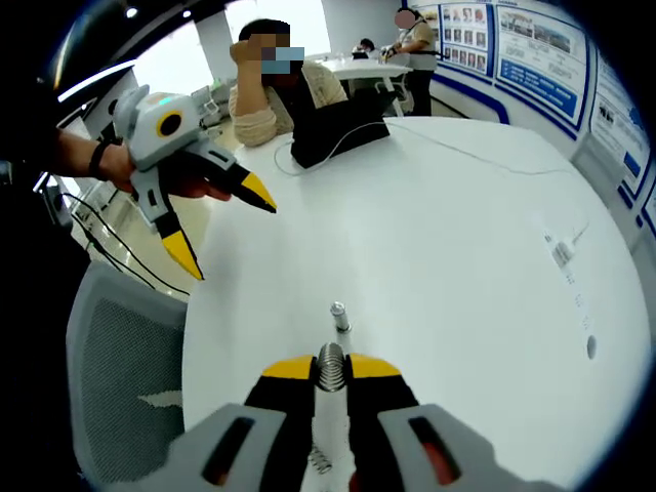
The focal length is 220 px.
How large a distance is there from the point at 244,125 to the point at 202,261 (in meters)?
0.37

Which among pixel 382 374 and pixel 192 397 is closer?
pixel 382 374

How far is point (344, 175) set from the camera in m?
0.37

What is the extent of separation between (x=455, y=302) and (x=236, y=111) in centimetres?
62.0

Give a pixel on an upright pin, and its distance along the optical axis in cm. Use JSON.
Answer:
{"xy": [337, 319], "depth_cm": 17.8}

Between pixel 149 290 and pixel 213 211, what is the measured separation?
0.21 meters

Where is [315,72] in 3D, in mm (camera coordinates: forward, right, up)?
(559, -59, 640)

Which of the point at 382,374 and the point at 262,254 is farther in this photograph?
the point at 262,254

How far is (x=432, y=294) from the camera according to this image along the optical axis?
225 mm

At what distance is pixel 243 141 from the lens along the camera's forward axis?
1.605 feet

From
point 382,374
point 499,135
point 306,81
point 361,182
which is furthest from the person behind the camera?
point 306,81

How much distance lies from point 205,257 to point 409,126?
556 millimetres

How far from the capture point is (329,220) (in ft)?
1.02

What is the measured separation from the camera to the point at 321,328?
0.731 feet

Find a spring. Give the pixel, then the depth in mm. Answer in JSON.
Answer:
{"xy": [328, 359], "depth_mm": 108}

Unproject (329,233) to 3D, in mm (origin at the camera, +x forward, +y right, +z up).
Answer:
(296, -3, 29)

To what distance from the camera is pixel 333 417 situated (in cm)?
16.6

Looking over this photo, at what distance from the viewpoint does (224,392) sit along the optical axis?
18.7cm

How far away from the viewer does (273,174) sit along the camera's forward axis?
0.41 m
